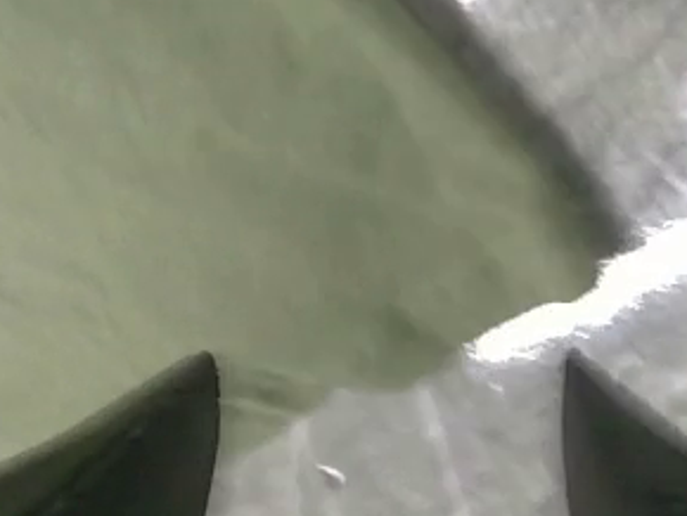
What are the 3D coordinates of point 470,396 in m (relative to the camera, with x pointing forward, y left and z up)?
(0.253, -0.035, -0.038)

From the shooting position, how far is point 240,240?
0.904ft

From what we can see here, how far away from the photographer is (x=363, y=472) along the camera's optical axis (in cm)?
29.1

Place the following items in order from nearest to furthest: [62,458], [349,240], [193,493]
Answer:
[62,458]
[193,493]
[349,240]

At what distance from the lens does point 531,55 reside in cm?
20.1

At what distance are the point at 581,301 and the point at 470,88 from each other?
5.7 centimetres

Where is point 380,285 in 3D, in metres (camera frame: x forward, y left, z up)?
(0.253, -0.010, -0.007)

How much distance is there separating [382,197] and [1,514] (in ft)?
0.540

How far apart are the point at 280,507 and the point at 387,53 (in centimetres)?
17.2

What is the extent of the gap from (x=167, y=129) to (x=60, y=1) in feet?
0.157

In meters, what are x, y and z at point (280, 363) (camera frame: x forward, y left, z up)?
(0.290, 0.019, -0.032)

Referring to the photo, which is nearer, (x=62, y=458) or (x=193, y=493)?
(x=62, y=458)

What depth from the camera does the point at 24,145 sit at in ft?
1.025

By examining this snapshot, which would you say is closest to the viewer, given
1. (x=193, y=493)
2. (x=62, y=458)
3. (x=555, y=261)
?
(x=62, y=458)

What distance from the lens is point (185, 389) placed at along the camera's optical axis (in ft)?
0.421

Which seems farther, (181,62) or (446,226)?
(181,62)

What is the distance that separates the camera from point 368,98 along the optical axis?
0.753ft

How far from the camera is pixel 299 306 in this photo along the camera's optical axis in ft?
0.899

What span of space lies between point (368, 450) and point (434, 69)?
12.5cm

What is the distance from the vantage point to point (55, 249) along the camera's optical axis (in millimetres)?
329

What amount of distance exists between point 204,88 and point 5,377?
0.611ft

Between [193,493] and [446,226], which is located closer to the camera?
[193,493]

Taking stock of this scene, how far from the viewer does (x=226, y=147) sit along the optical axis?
26.3cm
